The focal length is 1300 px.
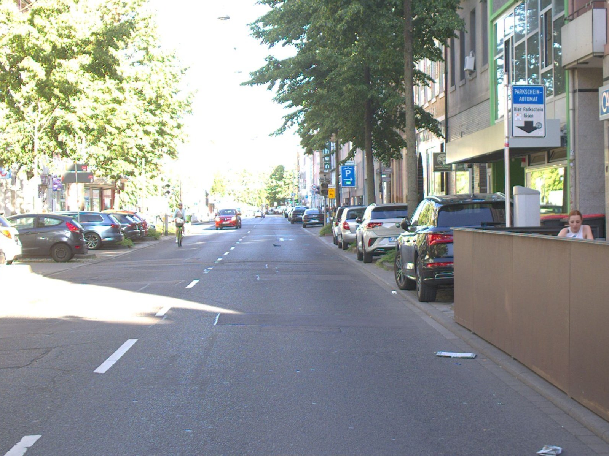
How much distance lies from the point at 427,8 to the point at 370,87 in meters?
8.15

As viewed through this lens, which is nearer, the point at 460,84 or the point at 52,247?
the point at 52,247

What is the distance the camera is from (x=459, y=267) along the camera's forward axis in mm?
19644

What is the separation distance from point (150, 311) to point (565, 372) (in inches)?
330

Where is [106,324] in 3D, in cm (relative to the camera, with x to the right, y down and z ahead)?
(-250, 121, 1647)

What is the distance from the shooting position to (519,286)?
1291cm

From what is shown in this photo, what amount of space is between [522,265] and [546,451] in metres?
4.65

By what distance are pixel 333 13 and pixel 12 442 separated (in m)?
24.0

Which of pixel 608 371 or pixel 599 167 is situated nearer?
pixel 608 371

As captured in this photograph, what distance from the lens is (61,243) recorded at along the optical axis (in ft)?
127

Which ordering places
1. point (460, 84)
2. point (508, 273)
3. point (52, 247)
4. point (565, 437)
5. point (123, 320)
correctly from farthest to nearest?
point (460, 84)
point (52, 247)
point (123, 320)
point (508, 273)
point (565, 437)

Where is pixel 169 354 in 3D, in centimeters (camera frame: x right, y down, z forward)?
(-134, 124, 1287)

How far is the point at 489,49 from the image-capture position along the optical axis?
4135cm

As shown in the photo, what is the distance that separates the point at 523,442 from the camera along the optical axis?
8.58 metres

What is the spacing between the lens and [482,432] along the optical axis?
8.96 meters

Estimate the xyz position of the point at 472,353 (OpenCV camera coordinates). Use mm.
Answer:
(1734, 1288, 13481)

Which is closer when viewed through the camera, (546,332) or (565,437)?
(565,437)

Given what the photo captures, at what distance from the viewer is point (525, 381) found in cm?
1157

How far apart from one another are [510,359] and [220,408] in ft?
13.9

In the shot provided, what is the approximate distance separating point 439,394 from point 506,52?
28.6 metres

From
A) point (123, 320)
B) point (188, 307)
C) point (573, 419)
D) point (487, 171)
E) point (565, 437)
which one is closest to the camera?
point (565, 437)

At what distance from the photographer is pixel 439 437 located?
864cm

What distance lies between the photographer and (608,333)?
930cm
